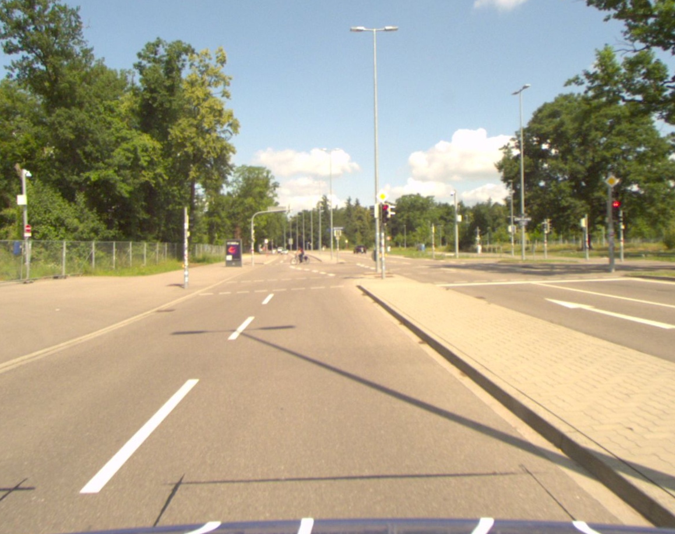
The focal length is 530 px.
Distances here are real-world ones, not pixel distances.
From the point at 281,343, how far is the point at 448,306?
493 cm

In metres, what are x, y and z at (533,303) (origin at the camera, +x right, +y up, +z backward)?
(4.97, -0.93, -13.98)

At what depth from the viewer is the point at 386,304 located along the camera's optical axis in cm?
1399

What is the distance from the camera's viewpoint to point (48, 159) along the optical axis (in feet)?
137

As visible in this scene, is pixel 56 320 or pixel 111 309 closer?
pixel 56 320

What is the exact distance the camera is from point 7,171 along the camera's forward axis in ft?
122

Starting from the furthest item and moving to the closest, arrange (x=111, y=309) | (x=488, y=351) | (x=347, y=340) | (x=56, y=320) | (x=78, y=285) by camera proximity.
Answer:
(x=78, y=285), (x=111, y=309), (x=56, y=320), (x=347, y=340), (x=488, y=351)

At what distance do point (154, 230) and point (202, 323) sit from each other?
40.9 metres

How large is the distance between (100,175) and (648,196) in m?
56.6

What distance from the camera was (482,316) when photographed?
11169 millimetres

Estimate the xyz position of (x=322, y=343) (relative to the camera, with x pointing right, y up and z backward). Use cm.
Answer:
(-32, -136, -952)

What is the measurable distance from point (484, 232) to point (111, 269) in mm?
60092

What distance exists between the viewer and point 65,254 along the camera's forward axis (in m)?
27.1

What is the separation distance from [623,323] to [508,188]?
6372cm

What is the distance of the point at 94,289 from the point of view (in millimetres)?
22122

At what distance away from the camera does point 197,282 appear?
87.9ft

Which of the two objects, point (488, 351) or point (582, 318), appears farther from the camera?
point (582, 318)

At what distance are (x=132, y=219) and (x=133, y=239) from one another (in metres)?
2.63

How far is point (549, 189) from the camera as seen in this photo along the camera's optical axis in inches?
2640

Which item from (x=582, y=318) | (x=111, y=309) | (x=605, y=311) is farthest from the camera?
(x=111, y=309)

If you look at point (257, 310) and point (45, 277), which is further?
point (45, 277)

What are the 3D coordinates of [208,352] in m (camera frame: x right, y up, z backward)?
(-2.19, -1.43, -8.79)

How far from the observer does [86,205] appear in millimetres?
31909
